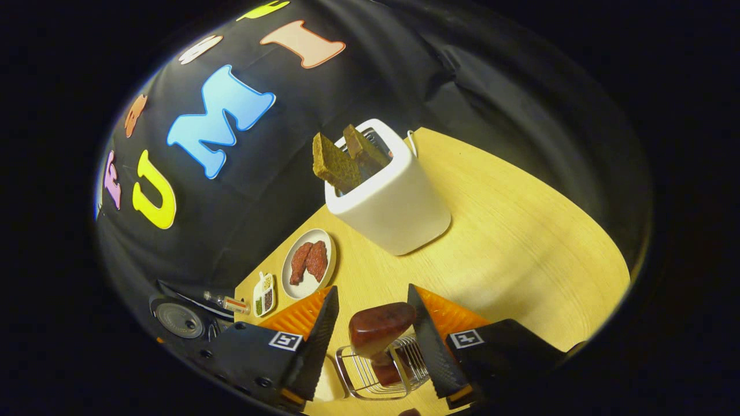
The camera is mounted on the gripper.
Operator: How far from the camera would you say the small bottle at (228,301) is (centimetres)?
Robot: 44.4 cm
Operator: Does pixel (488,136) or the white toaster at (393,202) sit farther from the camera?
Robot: pixel (488,136)
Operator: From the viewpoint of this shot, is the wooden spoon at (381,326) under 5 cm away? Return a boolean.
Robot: false
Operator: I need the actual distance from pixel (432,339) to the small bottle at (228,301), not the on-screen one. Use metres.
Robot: 0.725 m
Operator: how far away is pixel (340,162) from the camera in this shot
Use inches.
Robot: 8.7 in
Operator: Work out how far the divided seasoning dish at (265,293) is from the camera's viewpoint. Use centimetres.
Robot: 47.3 cm
